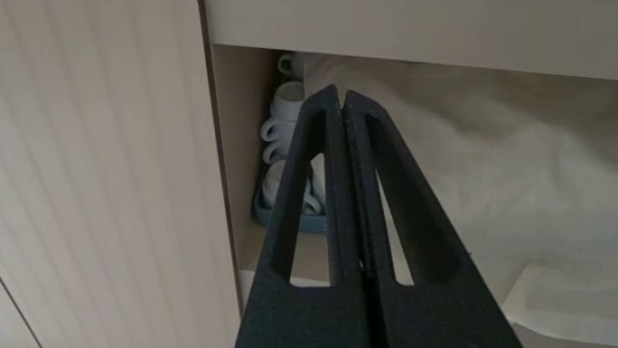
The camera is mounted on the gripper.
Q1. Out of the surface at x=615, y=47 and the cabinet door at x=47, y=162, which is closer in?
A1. That's the surface at x=615, y=47.

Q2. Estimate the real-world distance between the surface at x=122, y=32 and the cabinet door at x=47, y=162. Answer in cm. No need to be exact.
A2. About 25cm apart.

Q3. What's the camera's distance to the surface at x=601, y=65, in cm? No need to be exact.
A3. Estimated at 53cm.

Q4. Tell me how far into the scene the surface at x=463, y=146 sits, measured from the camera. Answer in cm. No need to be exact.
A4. The camera is 79cm from the surface at x=463, y=146.

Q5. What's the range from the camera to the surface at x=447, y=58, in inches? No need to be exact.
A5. 22in from the camera.

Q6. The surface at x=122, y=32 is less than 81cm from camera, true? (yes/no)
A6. Yes

